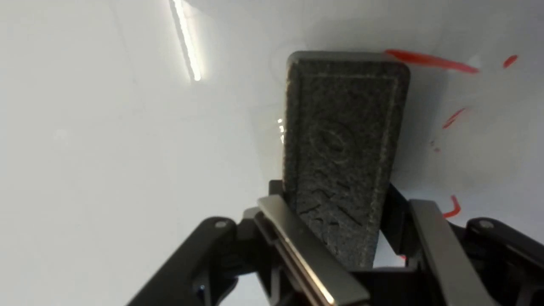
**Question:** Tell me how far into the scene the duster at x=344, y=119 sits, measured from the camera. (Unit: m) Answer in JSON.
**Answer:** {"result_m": 0.135}

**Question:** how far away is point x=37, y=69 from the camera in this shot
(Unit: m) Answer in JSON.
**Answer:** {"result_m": 0.186}

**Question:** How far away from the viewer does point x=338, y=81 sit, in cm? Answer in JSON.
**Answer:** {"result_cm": 12.9}

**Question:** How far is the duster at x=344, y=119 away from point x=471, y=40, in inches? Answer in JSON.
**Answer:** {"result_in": 2.7}

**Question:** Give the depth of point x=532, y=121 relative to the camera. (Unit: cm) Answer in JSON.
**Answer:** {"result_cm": 14.5}

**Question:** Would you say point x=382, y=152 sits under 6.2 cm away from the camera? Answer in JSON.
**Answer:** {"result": false}

